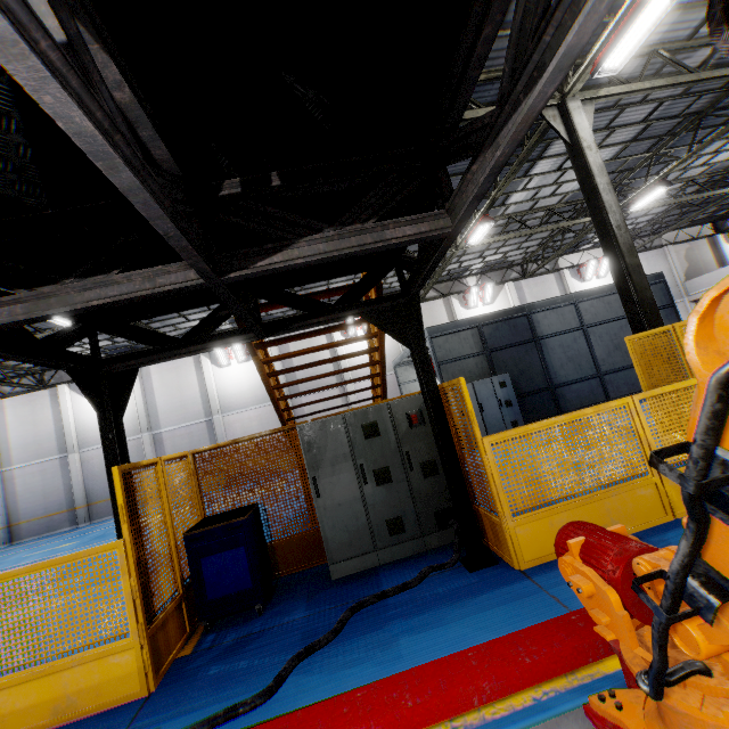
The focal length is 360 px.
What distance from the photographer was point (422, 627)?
353 centimetres

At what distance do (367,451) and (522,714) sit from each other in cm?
330

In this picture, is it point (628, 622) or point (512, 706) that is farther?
point (512, 706)

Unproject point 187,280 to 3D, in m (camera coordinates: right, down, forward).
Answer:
(-1.36, -0.64, 2.80)

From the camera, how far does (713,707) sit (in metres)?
1.35

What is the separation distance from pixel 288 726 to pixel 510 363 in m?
13.1

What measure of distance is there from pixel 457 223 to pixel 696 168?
21724 millimetres

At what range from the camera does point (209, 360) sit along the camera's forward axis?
71.6 feet

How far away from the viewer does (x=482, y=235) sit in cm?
1442

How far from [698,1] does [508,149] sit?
37.7 ft

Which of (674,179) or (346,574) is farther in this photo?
(674,179)

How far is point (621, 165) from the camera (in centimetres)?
1488

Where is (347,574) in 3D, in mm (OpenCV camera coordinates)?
(-231, 2944, 5105)

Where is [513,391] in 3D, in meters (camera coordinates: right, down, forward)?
(5.16, 0.93, 12.64)

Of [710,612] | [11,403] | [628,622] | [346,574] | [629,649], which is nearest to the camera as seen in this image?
[710,612]

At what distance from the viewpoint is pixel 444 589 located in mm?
4098

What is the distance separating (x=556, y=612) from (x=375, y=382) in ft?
17.9

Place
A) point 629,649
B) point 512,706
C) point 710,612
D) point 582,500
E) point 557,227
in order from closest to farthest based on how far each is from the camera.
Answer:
point 710,612
point 629,649
point 512,706
point 582,500
point 557,227

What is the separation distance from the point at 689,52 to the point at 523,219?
810cm

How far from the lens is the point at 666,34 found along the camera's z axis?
898cm

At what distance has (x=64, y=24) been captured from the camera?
140 cm

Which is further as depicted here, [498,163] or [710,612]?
[498,163]

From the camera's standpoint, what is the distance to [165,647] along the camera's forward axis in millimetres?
4035
